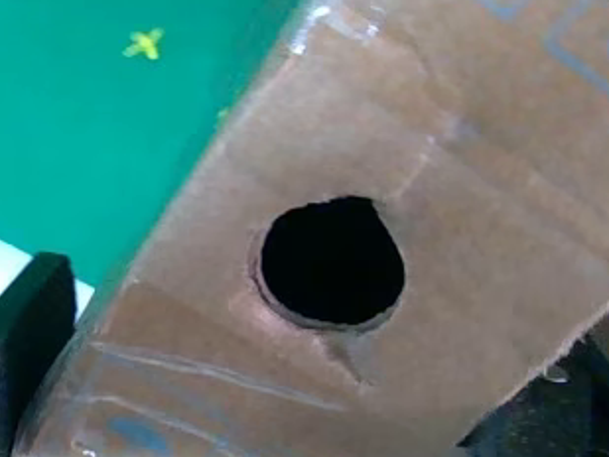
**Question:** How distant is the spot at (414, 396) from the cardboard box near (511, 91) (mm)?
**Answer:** 40 mm

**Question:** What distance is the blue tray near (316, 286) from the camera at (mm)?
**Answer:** can't see any blue tray

